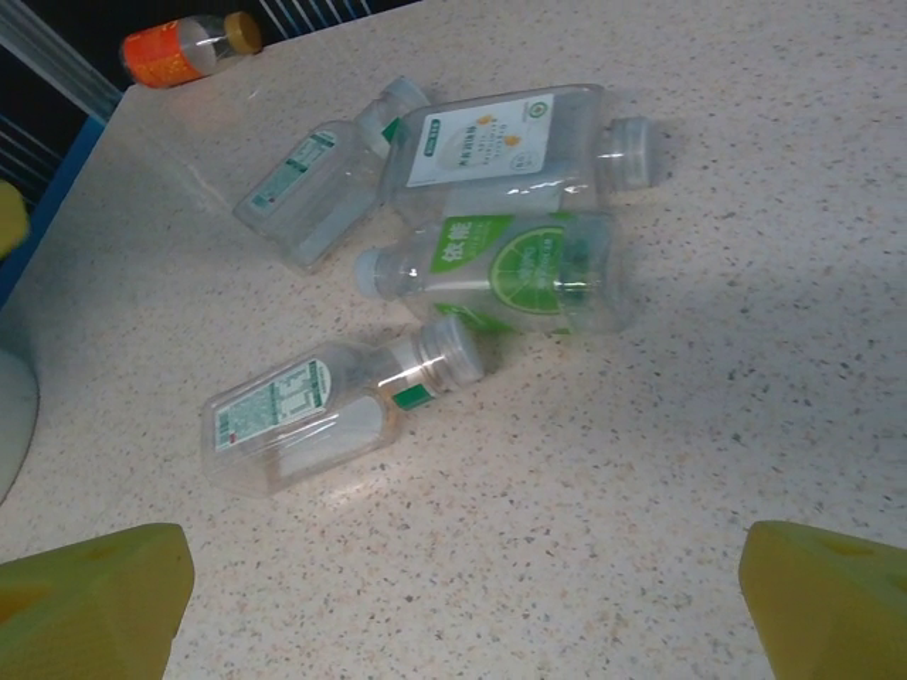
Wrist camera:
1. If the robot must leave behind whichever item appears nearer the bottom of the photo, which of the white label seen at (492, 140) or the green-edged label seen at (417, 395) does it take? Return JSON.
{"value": "the white label"}
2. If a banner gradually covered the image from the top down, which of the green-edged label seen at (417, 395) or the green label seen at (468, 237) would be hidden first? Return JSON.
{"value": "the green label"}
